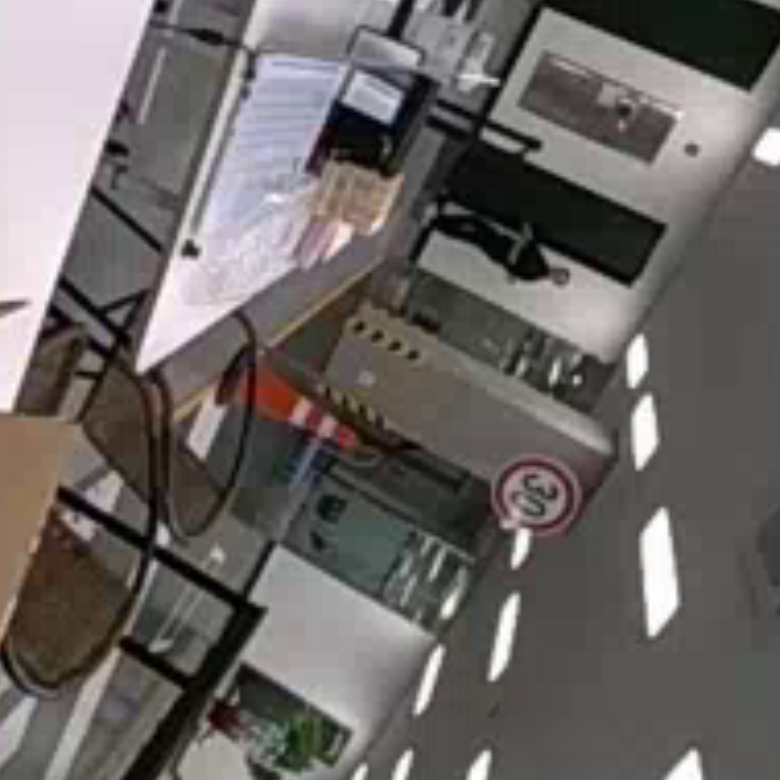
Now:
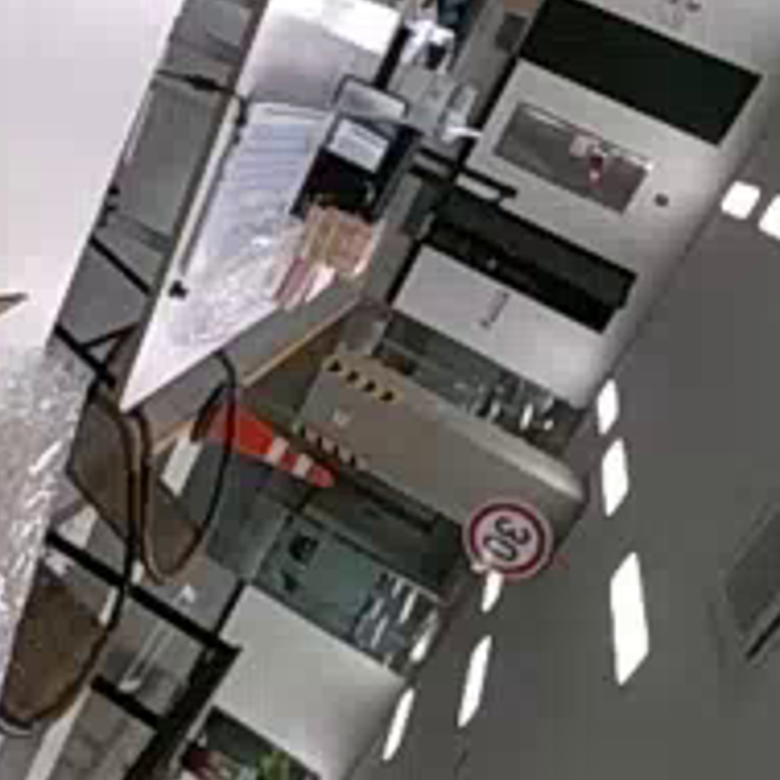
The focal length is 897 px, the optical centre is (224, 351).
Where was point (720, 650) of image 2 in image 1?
[752, 600]
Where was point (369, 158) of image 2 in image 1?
[384, 111]
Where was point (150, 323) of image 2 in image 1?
[164, 284]
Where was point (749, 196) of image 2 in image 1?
out of view
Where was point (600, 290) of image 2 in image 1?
[628, 242]
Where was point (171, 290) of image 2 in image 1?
[183, 250]
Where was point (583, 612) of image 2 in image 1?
[613, 567]
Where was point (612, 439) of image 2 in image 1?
[642, 394]
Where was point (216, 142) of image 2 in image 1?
[225, 97]
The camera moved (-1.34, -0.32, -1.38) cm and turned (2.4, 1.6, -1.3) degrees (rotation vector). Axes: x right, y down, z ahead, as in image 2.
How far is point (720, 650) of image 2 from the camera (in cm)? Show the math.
In image 1: (752, 600)
Lens distortion: small
With the camera's turn undone = (752, 600) rotated by (-2.4, -1.6, 1.3) degrees = (719, 648)
Parallax in y = 648 - 650 = -2 px, too small to triangulate
Depth ≈ 397.5 cm
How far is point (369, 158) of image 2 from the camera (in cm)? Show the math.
In image 1: (384, 111)
Lens distortion: small
With the camera's turn undone = (384, 111) rotated by (-2.4, -1.6, 1.3) degrees = (362, 155)
Parallax in x = 362 - 369 = -7 px, too small to triangulate
Depth ≈ 144.1 cm
